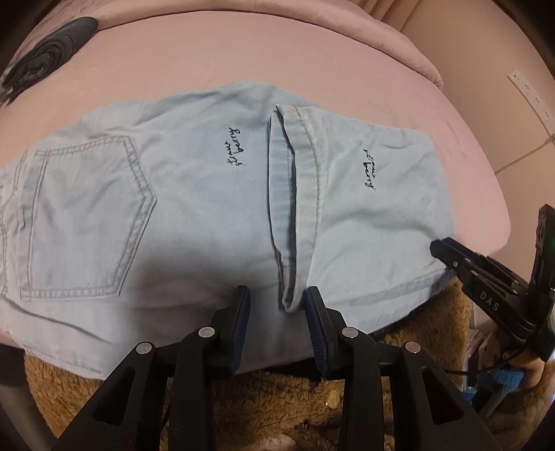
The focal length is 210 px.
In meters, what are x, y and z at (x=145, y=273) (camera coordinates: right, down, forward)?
(-0.073, 0.020, 0.105)

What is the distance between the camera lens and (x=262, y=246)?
12.9cm

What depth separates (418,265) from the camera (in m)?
0.160

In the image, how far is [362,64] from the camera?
291 millimetres

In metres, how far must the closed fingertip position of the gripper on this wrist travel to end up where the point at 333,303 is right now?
0.039

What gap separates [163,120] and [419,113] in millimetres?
407

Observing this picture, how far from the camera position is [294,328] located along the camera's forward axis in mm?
121

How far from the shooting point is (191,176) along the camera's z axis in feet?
0.421

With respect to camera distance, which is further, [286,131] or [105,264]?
[286,131]

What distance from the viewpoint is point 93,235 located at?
0.100 meters

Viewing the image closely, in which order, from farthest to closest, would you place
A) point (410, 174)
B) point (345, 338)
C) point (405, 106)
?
point (405, 106) > point (410, 174) > point (345, 338)

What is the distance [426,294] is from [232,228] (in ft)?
0.587

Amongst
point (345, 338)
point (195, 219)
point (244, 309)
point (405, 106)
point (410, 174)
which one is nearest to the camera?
point (345, 338)

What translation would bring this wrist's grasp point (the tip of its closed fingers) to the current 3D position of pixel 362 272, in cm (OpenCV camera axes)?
(6.2, -1.1, 1.1)

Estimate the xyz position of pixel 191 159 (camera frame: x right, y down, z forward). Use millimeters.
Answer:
(-56, -54, 132)

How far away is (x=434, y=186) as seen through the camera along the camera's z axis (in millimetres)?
191

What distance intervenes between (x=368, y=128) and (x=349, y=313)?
0.164m

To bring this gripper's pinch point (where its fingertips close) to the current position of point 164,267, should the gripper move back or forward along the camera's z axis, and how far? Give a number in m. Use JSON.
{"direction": "back", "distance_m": 0.021}

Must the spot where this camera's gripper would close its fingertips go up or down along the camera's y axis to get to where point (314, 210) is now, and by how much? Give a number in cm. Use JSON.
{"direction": "up", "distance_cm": 5.2}

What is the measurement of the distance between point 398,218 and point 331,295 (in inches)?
3.61

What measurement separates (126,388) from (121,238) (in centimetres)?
8.9

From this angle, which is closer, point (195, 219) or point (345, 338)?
point (345, 338)

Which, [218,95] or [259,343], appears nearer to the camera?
[259,343]

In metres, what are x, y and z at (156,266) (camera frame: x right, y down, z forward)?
(-0.067, 0.016, 0.108)

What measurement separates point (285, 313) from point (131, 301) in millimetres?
91

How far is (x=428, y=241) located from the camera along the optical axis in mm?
173

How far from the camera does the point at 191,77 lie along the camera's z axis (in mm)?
165
